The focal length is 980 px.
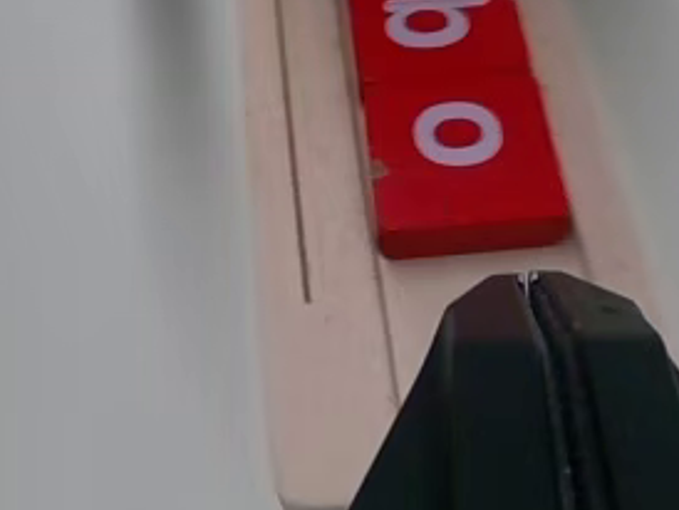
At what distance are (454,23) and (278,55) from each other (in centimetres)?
3.5

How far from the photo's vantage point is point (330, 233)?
17.1 cm

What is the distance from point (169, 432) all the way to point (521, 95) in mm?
85

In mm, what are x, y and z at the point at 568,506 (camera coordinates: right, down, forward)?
(15, 16, 62)

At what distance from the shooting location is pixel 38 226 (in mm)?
190

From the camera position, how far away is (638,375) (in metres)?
0.070

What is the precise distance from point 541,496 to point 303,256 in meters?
0.110

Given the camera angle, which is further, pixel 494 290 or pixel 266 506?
pixel 266 506

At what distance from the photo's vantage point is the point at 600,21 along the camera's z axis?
204mm

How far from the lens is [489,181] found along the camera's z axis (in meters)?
0.165

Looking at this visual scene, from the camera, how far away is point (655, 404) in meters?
0.068

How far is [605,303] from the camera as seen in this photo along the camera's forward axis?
83 mm

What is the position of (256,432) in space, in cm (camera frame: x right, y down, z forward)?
(-1.3, 2.9, 16.5)

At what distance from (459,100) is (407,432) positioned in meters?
0.109

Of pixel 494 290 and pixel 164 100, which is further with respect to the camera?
pixel 164 100

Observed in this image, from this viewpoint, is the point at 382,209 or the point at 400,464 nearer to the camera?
the point at 400,464

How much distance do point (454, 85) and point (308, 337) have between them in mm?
53

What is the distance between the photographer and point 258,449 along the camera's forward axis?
16.4 centimetres

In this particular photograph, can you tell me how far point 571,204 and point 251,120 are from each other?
0.204ft

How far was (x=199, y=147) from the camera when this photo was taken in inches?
7.73

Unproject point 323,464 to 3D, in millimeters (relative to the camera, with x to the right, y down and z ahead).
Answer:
(-2, 33, 155)
